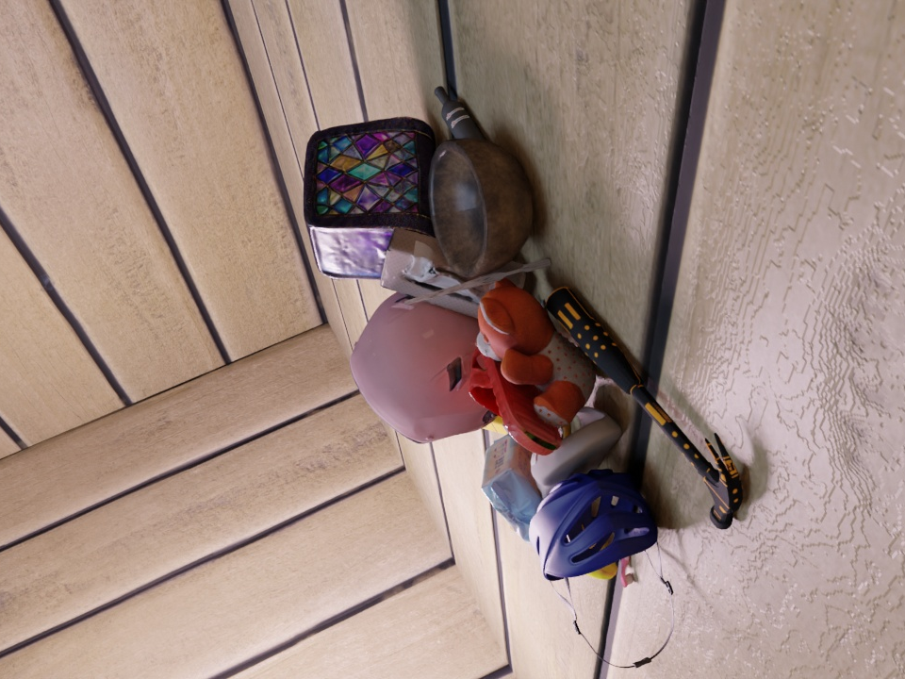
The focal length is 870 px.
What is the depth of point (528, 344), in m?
0.964
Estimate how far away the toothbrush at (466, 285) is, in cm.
101.2
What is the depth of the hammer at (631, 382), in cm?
89.4
